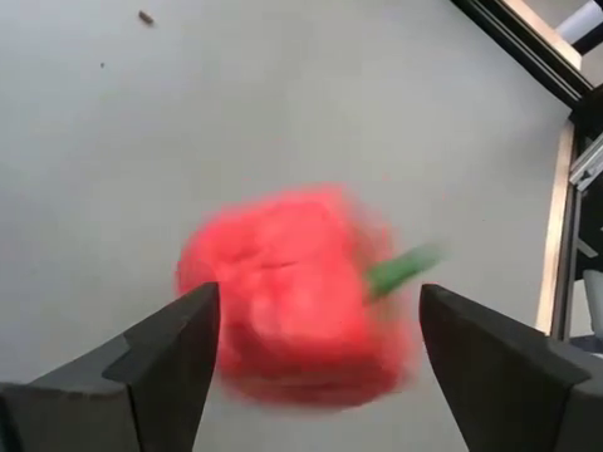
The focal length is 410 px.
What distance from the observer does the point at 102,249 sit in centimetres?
19.5

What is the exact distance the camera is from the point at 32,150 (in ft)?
0.649

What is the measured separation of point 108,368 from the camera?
0.197 feet

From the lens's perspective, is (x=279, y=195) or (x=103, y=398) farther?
(x=279, y=195)

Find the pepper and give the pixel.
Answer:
(294, 295)

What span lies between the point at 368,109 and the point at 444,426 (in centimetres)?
23.1

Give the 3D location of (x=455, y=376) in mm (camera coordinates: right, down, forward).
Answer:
(33, 33, 89)

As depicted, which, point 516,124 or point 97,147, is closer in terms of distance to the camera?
point 97,147

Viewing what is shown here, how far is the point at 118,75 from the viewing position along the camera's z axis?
0.237 m

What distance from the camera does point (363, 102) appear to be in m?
0.329

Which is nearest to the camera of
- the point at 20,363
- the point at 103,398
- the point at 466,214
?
the point at 103,398

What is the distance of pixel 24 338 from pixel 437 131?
33.2 centimetres

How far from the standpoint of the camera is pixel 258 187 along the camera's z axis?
251 millimetres

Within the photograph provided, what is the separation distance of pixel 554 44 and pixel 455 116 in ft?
0.937

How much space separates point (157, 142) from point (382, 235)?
158 millimetres

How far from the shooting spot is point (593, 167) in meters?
0.443

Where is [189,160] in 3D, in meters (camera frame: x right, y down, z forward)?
(-0.066, -0.039, 0.237)

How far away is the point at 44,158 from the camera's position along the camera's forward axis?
0.199m
